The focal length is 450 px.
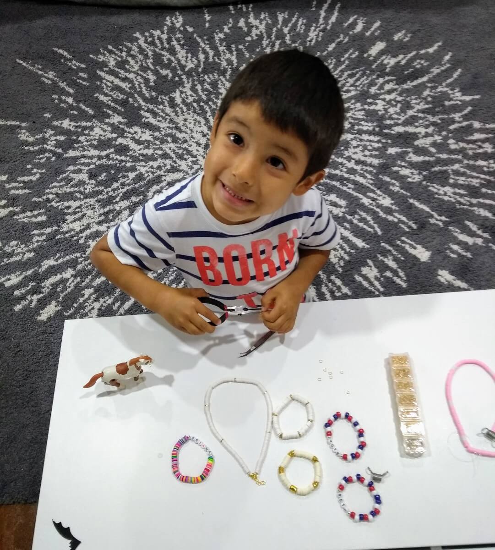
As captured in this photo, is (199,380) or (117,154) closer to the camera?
(199,380)

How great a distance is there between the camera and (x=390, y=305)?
2.20 ft

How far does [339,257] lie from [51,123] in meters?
1.00

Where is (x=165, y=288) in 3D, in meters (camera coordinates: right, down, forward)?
(-0.12, 0.02, 0.66)

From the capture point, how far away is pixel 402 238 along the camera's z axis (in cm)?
120

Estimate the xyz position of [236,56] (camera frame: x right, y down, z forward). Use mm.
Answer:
(-39, -750, 1555)

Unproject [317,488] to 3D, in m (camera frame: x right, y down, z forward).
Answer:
(0.08, 0.26, 0.54)

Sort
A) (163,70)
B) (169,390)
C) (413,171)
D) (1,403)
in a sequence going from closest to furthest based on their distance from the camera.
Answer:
(169,390) < (1,403) < (413,171) < (163,70)

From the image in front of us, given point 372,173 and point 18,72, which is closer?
point 372,173

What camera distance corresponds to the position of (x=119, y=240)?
660 millimetres

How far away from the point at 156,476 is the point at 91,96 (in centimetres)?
132

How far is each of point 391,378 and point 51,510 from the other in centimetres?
46

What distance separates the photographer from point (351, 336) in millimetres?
648

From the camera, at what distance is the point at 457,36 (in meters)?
1.55

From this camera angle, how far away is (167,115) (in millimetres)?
1435

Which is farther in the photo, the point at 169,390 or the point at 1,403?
the point at 1,403

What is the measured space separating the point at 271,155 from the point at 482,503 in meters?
0.47

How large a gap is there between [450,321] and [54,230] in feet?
3.38

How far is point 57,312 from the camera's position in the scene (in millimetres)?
1128

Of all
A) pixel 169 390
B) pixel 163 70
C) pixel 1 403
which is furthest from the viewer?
pixel 163 70

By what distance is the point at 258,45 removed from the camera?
62.0 inches

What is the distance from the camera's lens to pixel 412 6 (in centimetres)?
164

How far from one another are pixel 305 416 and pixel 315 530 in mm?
130
